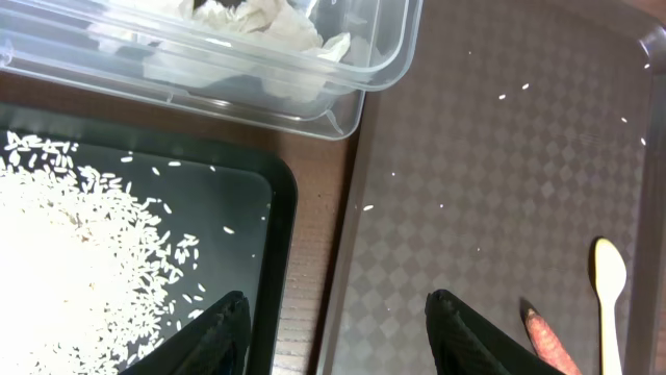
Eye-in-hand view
* **forward TCP travel left to the pale yellow spoon located at x=609, y=264:** 0.16 m
* **fingertip-to-brown tray located at x=510, y=168 distance:** 0.23 m
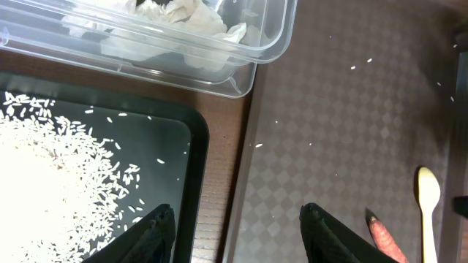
* **forward TCP travel left to the pale yellow spoon located at x=428, y=183:** 0.16 m
* **fingertip-to-shallow black rectangular tray located at x=170, y=137 distance:** 0.14 m
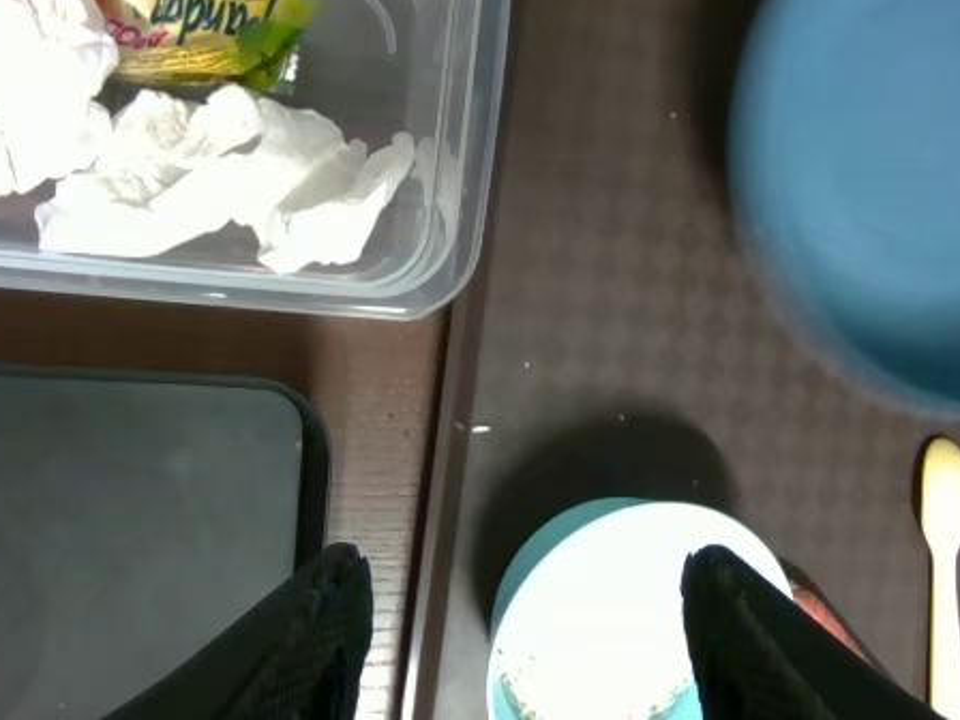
* **forward TCP travel left to the brown tray located at x=635, y=386:** 0.18 m
* **fingertip-to-pale yellow spoon located at x=950, y=491 distance:** 0.31 m
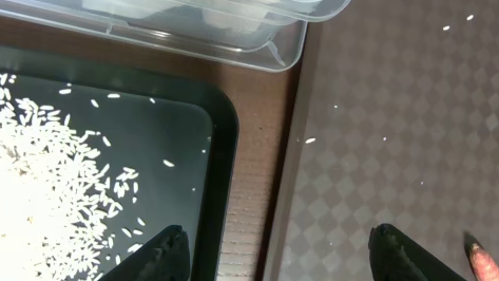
* **forward TCP travel left to the brown tray located at x=450, y=104:** 0.18 m
